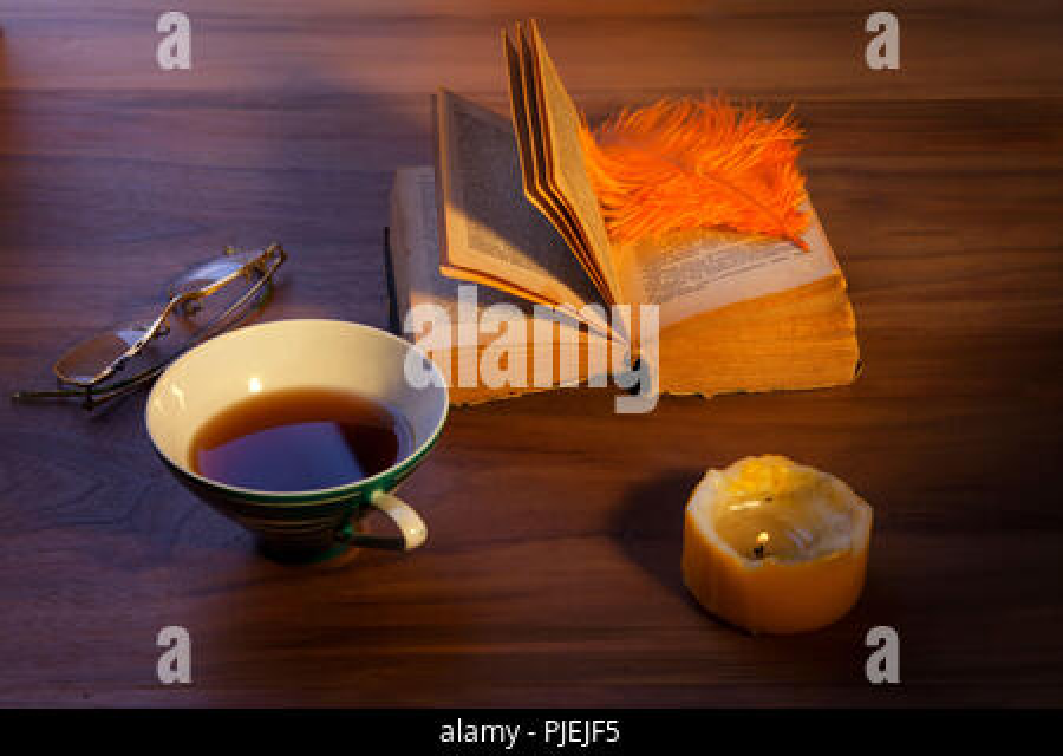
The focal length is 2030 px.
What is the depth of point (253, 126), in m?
0.95
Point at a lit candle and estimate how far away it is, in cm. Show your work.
Position in the image: (775, 544)
Endpoints: (686, 528), (865, 563)
Apparent size = √((865 − 686)² + (563 − 528)²) = 182 px
Physical size ≈ 6.1 cm
Distance = focal length × physical size ÷ apparent size = 2030 × 6.1 ÷ 182 = 68.0 cm
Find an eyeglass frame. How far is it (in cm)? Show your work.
Position in the image: (161, 329)
Endpoints: (12, 398), (287, 256)
Apparent size = √((287 − 12)² + (398 − 256)²) = 309 px
Physical size ≈ 11.6 cm
Distance = focal length × physical size ÷ apparent size = 2030 × 11.6 ÷ 309 = 76.2 cm
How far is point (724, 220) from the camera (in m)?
0.81
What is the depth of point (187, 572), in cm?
69.6
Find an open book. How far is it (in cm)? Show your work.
Position in the image: (575, 265)
Endpoints: (395, 190), (853, 365)
Apparent size = √((853 − 395)² + (365 − 190)²) = 490 px
Physical size ≈ 18.7 cm
Distance = focal length × physical size ÷ apparent size = 2030 × 18.7 ÷ 490 = 77.5 cm
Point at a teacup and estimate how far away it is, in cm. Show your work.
Position in the image: (289, 372)
Endpoints: (154, 386), (419, 461)
Apparent size = √((419 − 154)² + (461 − 386)²) = 275 px
Physical size ≈ 9.6 cm
Distance = focal length × physical size ÷ apparent size = 2030 × 9.6 ÷ 275 = 70.9 cm
